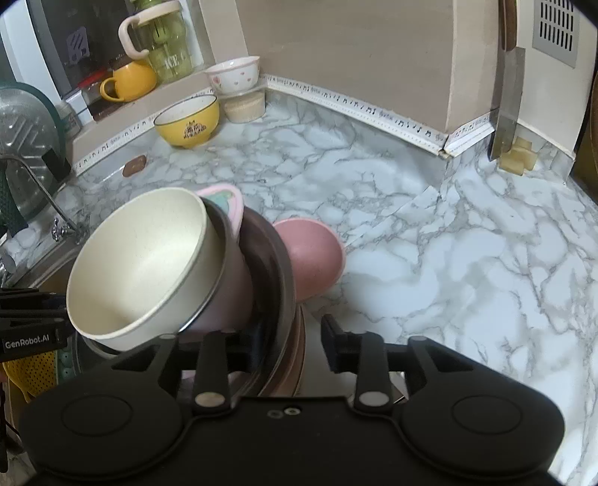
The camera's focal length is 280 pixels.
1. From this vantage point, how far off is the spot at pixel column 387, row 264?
Approx. 26.1 centimetres.
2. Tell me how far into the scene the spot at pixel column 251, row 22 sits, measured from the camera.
Approx. 42.1 centimetres.
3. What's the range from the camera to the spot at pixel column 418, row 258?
Approx. 25.9 centimetres.
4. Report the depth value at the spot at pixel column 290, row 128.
Approx. 47.3 centimetres.
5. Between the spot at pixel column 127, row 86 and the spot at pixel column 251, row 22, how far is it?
Approx. 28.8 centimetres.
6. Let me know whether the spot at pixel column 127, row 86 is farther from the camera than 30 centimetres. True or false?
True.
